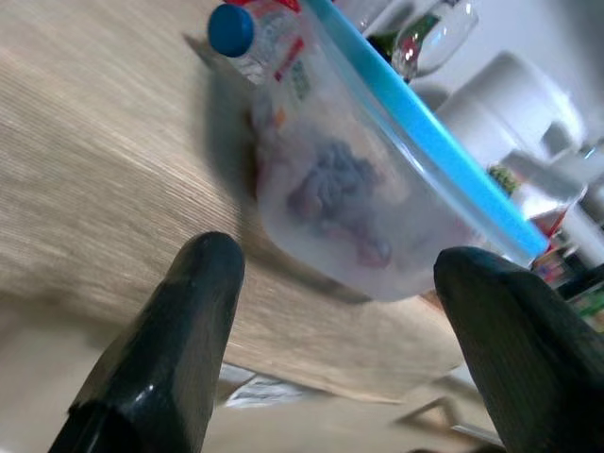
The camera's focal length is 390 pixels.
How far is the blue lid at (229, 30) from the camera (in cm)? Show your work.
Physical size ≈ 2.7 cm
Opposite edges: (208, 30), (253, 30)
Size in the image = 253 − 208 = 45 px
Depth = focal length × physical size ÷ size in the image = 390 × 2.7 ÷ 45 = 23.4 cm
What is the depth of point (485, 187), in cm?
12.6
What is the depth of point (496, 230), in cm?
13.8
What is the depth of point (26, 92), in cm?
11.5
